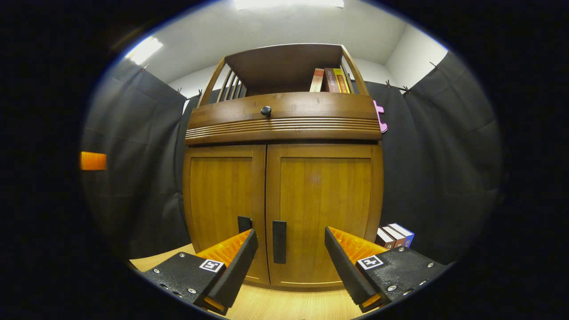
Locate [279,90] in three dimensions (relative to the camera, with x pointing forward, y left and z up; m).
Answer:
(0.856, 0.043, 0.564)

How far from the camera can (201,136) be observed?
0.363 meters

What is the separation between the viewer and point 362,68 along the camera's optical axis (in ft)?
4.858

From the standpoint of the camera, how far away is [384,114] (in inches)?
33.23

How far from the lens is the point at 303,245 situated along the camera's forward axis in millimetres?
312

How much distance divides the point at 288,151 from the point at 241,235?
25.0 centimetres

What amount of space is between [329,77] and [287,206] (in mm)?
643

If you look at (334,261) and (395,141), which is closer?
(334,261)

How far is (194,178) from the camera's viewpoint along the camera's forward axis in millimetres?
354

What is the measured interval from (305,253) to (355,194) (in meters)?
0.219

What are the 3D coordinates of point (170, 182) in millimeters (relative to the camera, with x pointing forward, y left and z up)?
(805, 862, -163)

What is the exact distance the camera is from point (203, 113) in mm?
378

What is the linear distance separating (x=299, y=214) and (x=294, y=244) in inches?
4.00

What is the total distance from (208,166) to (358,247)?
39.9 cm

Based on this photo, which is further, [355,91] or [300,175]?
[355,91]

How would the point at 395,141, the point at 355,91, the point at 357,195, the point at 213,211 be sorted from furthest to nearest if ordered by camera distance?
1. the point at 355,91
2. the point at 395,141
3. the point at 213,211
4. the point at 357,195

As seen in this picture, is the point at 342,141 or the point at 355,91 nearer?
the point at 342,141

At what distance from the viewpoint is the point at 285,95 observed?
364mm

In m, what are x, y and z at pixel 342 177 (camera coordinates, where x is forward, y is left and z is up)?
(0.316, -0.134, -0.038)

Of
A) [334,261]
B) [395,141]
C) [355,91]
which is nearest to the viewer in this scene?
[334,261]

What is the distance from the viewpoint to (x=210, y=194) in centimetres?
35.4

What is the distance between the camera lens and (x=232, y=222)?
339 mm

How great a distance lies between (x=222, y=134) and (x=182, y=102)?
109.8 cm
